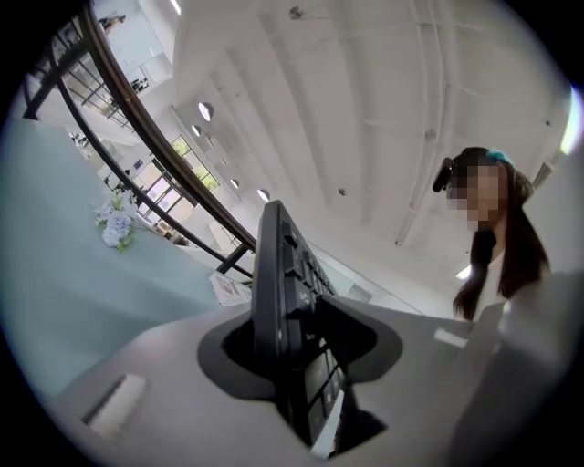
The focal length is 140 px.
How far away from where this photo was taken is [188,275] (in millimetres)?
393

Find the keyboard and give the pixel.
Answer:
[277,292]

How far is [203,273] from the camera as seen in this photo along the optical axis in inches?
19.13

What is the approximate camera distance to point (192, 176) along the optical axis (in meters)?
0.496

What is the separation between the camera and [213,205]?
610 millimetres

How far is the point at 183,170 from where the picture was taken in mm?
455

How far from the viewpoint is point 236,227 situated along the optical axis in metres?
0.754

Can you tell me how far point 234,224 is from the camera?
0.739 meters
